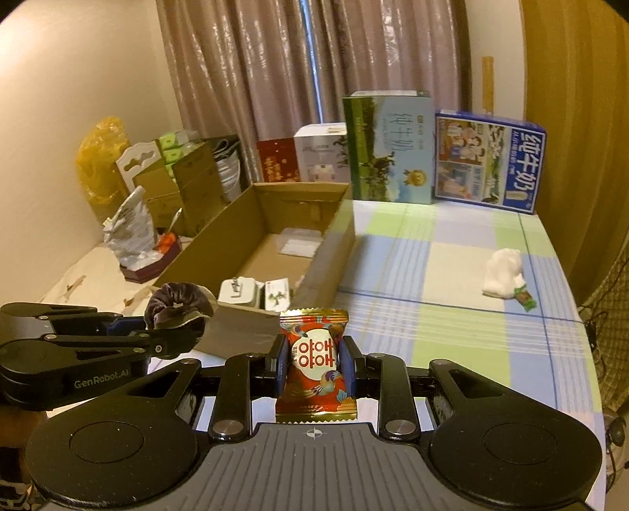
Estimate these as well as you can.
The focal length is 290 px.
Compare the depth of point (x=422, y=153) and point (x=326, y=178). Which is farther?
Point (x=326, y=178).
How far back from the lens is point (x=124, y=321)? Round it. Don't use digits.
Seven inches.
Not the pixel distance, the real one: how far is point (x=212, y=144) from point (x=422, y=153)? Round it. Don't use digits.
Fifty-two inches.
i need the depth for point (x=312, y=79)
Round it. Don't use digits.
Fifty-three inches.
